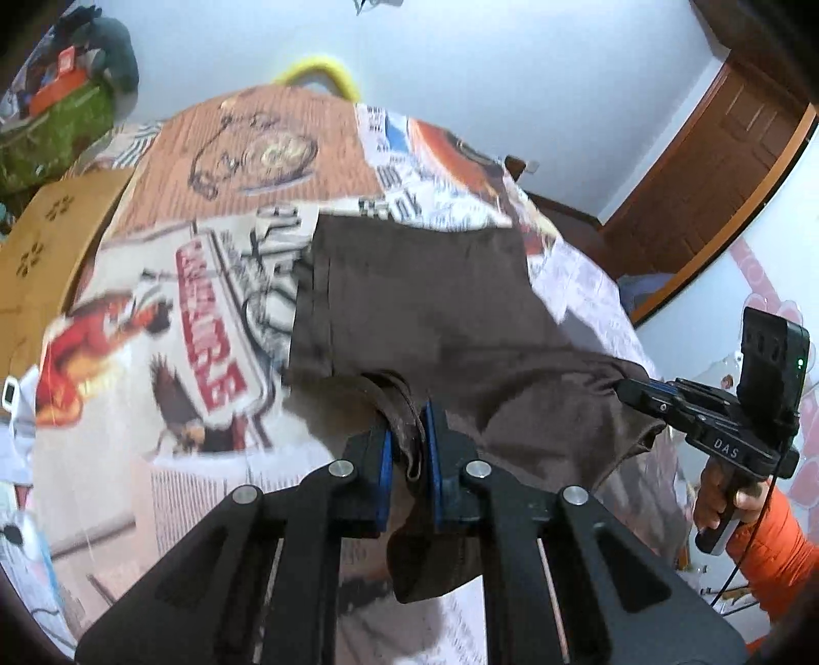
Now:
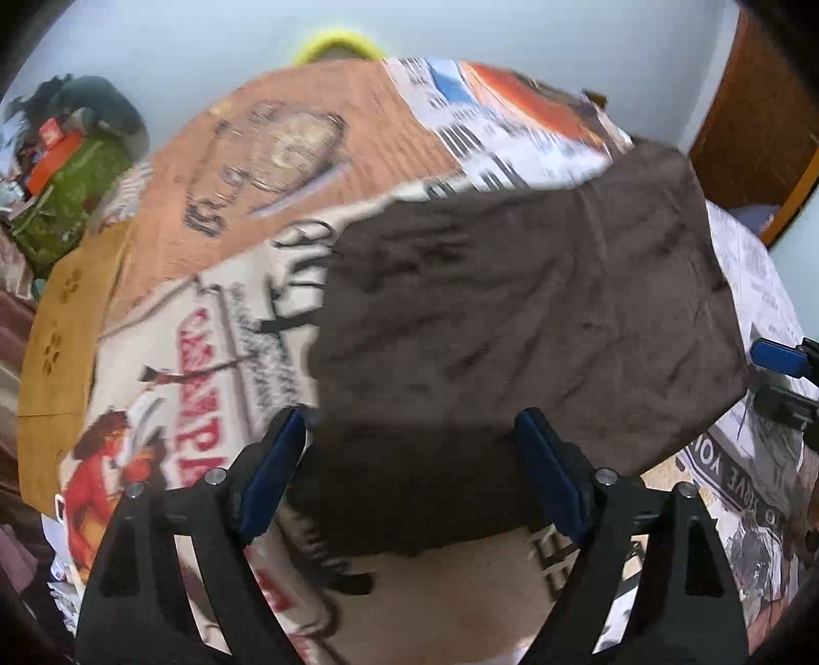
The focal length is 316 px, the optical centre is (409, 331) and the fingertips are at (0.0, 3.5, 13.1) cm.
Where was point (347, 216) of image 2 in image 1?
[307, 207]
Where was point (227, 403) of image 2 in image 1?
[218, 292]
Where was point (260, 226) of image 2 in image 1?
[246, 201]
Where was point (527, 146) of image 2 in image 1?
[429, 188]
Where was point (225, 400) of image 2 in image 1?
[217, 291]
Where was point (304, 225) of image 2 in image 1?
[278, 206]
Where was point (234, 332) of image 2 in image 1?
[225, 257]
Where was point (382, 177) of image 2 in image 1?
[333, 189]
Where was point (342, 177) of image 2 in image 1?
[307, 183]
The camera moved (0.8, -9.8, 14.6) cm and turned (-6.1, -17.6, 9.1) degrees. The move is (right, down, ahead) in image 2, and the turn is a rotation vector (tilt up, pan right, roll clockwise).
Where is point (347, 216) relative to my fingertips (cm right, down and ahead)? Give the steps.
In image 1: (307, 207)
Lens distortion: too large to triangulate
Estimated depth ≈ 25.4 cm
Right of the camera ≈ -5.3 cm
Down from the camera ≈ -9.8 cm
From the fingertips = (right, down, depth) − fingertips = (-5.3, -9.8, 25.4) − (0.0, 3.5, 13.1) = (-5.3, -13.3, 12.3) cm
Would the fingertips close on that exact spot? no
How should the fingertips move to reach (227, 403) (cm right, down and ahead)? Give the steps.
In image 1: (218, 292)
Lens distortion: too large to triangulate
Estimated depth ≈ 17.7 cm
Right of the camera ≈ -11.9 cm
Down from the camera ≈ 4.7 cm
From the fingertips = (right, down, depth) − fingertips = (-11.9, 4.7, 17.7) − (0.0, 3.5, 13.1) = (-11.9, 1.2, 4.6) cm
Would the fingertips close on that exact spot? no
